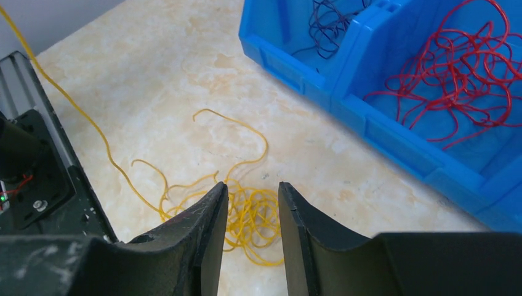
Looking at the image, how far left or right of the fingertips is the glossy blue plastic bin @ (484,153)? -> For the glossy blue plastic bin @ (484,153): 22.1 cm right.
How much does the wrist need to advance for the fingertips to be even with the glossy blue plastic bin @ (484,153)? -> 8.0 cm forward.
